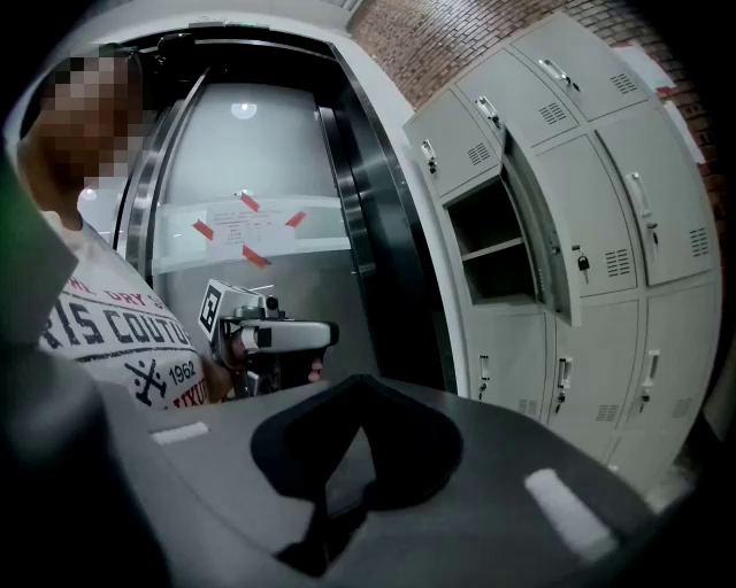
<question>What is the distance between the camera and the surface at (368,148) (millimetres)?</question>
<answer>618</answer>
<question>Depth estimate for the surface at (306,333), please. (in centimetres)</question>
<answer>18.2</answer>
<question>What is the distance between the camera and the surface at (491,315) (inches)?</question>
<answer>20.8</answer>
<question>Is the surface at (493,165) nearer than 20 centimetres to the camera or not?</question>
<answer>Nope</answer>
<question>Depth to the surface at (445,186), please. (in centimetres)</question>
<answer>58.0</answer>
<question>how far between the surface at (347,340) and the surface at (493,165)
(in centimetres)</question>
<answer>78.9</answer>
